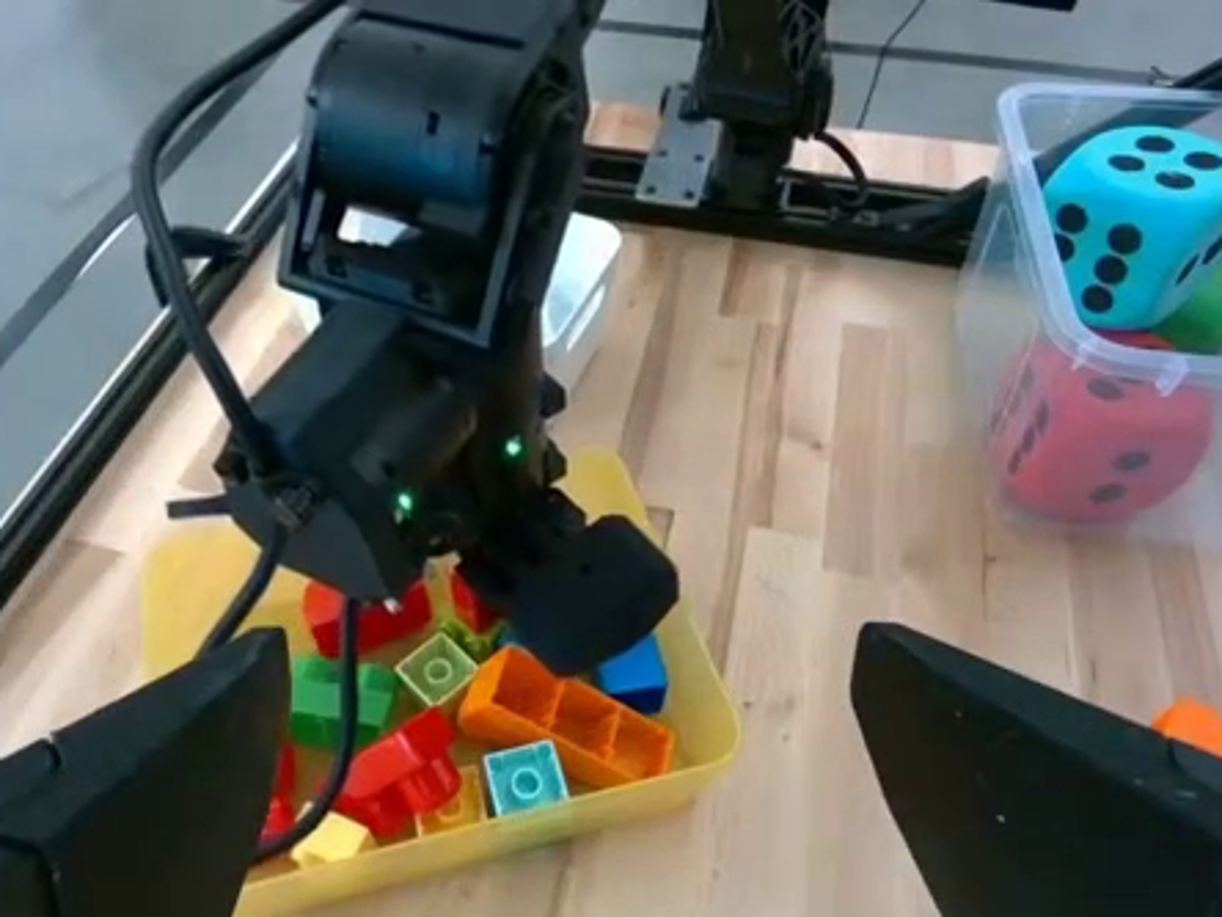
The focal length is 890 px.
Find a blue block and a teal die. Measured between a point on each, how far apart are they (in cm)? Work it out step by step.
Blue block: at (645, 698), depth ≈ 43.7 cm
Teal die: at (1154, 188), depth ≈ 45.2 cm
Offset in the image plane ≈ 36.9 cm
Depth offset = 45.2 - 43.7 = 1.5 cm
Distance = √(offset in the image plane² + depth offset²) = √(36.9² + 1.5²) = 36.9 cm
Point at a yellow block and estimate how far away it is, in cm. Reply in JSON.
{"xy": [463, 810], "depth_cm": 40.2}
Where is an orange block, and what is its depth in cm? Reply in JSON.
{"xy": [524, 706], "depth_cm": 41.7}
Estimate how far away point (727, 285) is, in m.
0.672
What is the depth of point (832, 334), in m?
0.634
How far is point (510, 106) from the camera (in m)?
0.233
